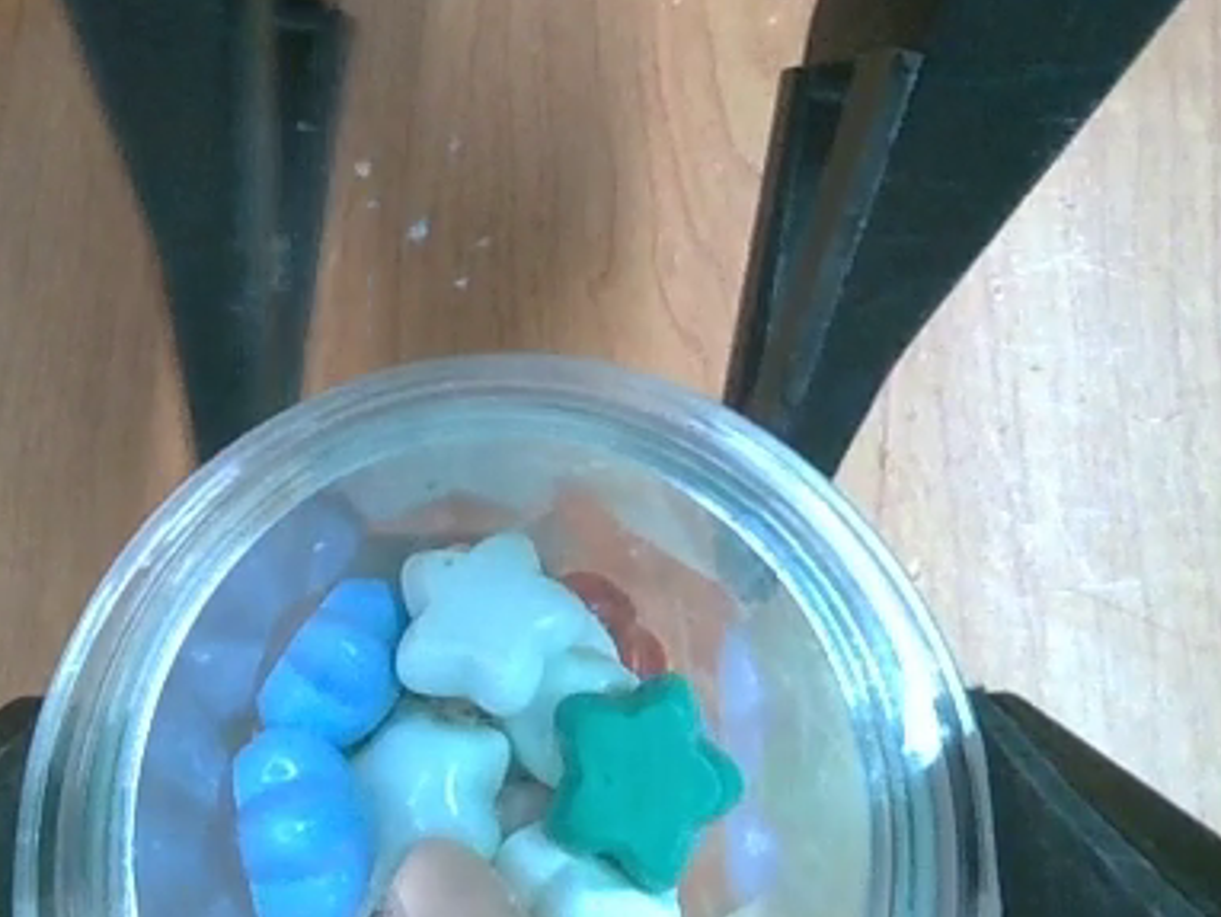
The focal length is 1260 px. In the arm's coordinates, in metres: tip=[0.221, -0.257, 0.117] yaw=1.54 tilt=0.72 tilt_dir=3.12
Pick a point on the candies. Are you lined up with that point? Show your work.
Candies: pixel (640, 784)
Going straight down, the gripper lands at: (519, 767)
Offset right in the picture ≈ 0.010 m
Offset up in the picture ≈ -0.002 m
Picture right, in the arm's axes = (cos(yaw), sin(yaw)) = (cos(1.54), sin(1.54)) = (0.031, 1.000)
Picture up, in the arm's axes = (-sin(yaw), cos(yaw)) = (-1.000, 0.031)
Move = offset right × picture right + offset up × picture up = 0.010 × (0.031, 1.000) + (-0.002) × (-1.000, 0.031) = (0.002, 0.010) m
Goal = tip + move = (0.221, -0.257) + (0.002, 0.010) = (0.223, -0.247) m
Length of the move = √(0.002² + 0.010²) = 0.010 m
Lined up (within 0.02 m)? 0.010 < 0.02, so yes
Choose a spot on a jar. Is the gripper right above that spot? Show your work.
Jar: pixel (490, 397)
Going straight down, the gripper lands at: (519, 767)
Offset right in the picture ≈ -0.003 m
Offset up in the picture ≈ 0.029 m
Picture right, in the arm's axes = (cos(yaw), sin(yaw)) = (cos(1.54), sin(1.54)) = (0.031, 1.000)
Picture up, in the arm's axes = (-sin(yaw), cos(yaw)) = (-1.000, 0.031)
Move = offset right × picture right + offset up × picture up = -0.003 × (0.031, 1.000) + 0.029 × (-1.000, 0.031) = (-0.029, -0.002) m
Goal = tip + move = (0.221, -0.257) + (-0.029, -0.002) = (0.192, -0.259) m
Length of the move = √((-0.029)² + (-0.002)²) = 0.029 m
Lined up (within 0.02 m)? 0.029 ≥ 0.02, so no
